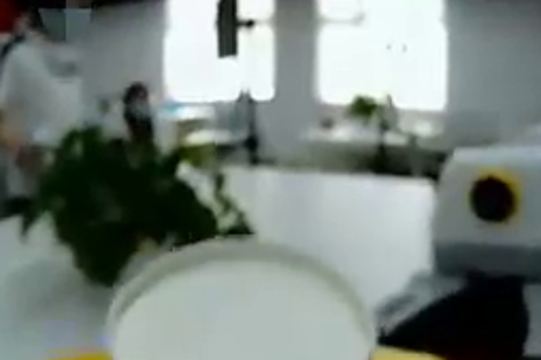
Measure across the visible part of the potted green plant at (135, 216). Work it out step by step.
Physical size ≈ 26.9 cm
Endpoints: (93, 279), (180, 150)
Size in the image = sqrt((180 - 93)^2 + (279 - 150)^2) = 156 px
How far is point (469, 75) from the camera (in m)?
4.747
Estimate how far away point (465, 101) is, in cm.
479.8
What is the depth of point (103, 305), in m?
0.770
